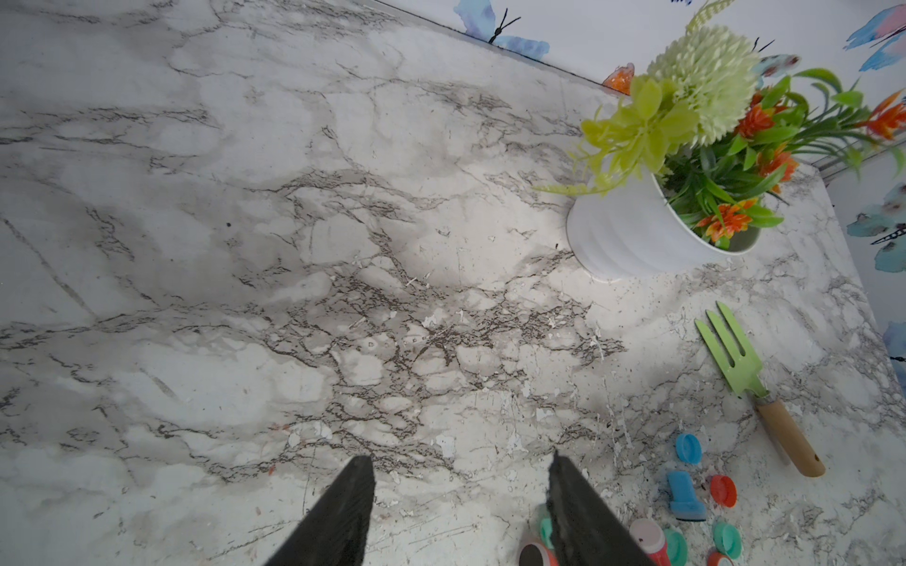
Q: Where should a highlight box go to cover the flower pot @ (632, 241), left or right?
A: Right.
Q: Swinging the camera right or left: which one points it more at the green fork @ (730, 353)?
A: Right.
